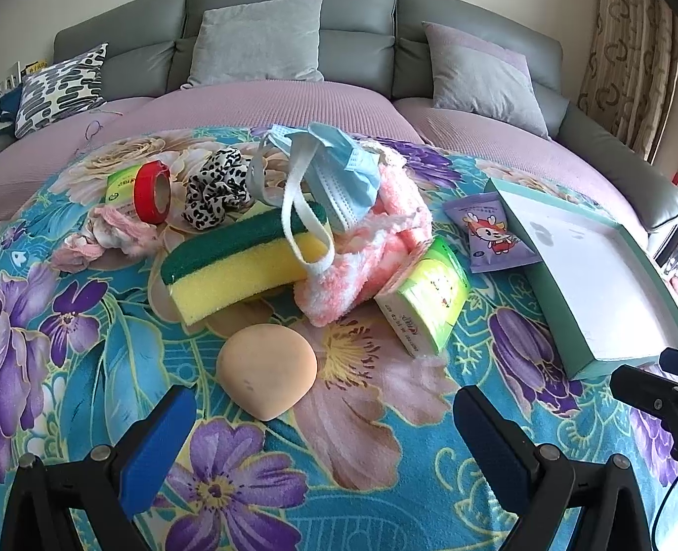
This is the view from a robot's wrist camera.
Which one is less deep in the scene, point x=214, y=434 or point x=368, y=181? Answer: point x=214, y=434
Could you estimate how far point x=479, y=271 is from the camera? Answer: 222mm
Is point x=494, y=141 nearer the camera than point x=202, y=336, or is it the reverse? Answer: point x=202, y=336
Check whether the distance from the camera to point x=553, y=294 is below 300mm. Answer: yes
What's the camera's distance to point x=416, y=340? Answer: 163mm
